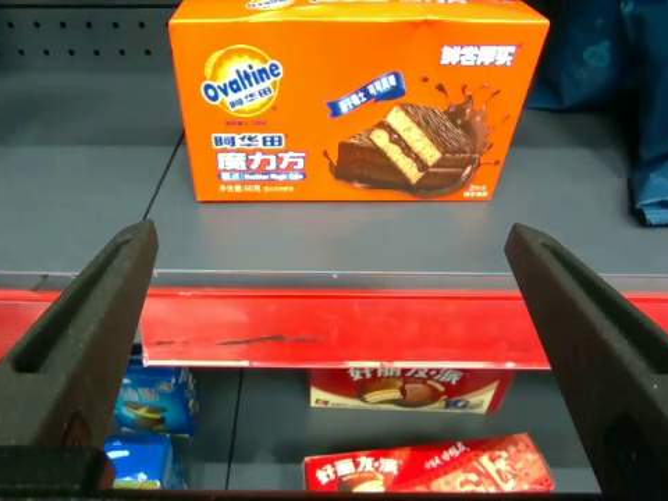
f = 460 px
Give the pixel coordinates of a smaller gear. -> No smaller gear in view, so I can't say.
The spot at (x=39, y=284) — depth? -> 212 mm.
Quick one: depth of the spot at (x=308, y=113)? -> 246 mm.
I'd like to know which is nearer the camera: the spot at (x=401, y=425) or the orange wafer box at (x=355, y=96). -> The orange wafer box at (x=355, y=96).
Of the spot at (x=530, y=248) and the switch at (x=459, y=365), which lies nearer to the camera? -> There isn't a switch in this view.
